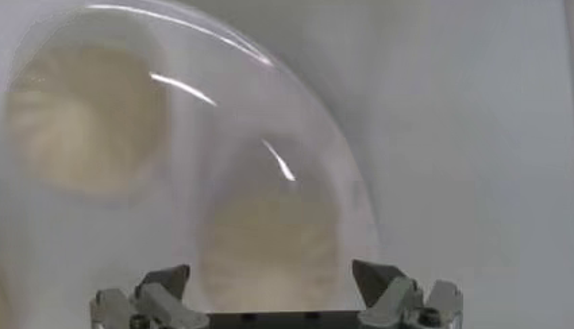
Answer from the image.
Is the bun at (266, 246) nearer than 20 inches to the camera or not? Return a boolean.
True
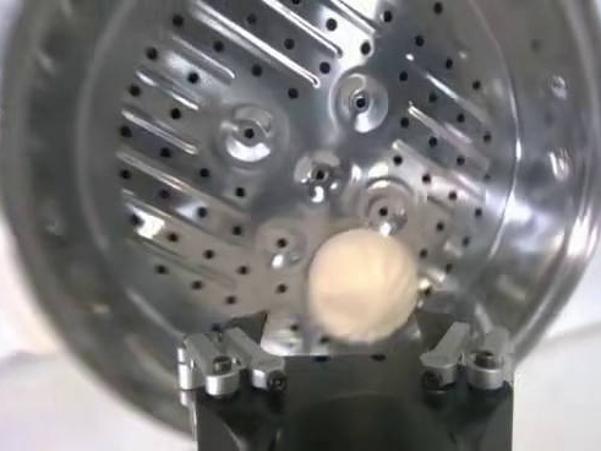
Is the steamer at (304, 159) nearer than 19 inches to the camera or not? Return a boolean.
True
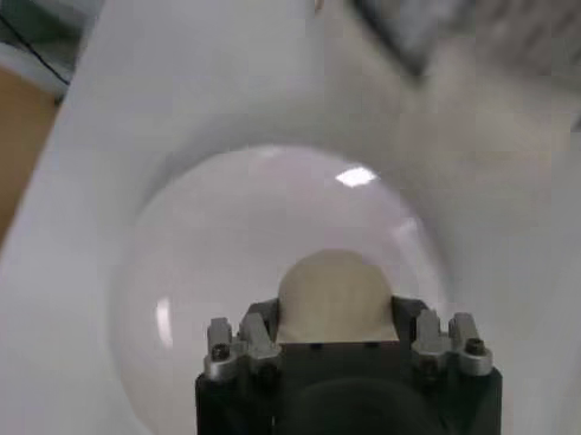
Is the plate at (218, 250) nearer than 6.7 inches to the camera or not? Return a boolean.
False
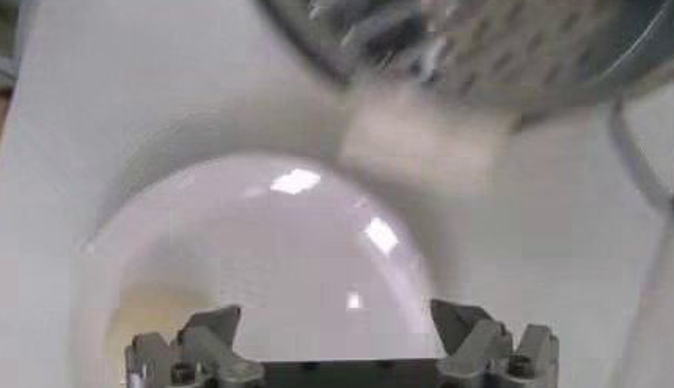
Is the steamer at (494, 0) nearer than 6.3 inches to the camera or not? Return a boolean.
False
